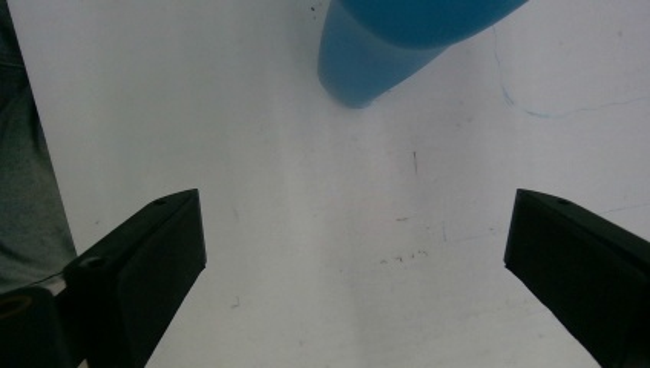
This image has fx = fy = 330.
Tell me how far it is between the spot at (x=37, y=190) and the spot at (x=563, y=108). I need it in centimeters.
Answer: 40.7 cm
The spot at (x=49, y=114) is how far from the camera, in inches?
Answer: 8.6 in
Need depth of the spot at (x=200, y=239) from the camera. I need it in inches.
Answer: 3.8 in
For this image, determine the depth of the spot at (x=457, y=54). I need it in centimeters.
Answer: 21.6 cm
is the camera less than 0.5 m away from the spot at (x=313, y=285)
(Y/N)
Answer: Y
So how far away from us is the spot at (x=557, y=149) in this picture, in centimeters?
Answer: 22.4 cm
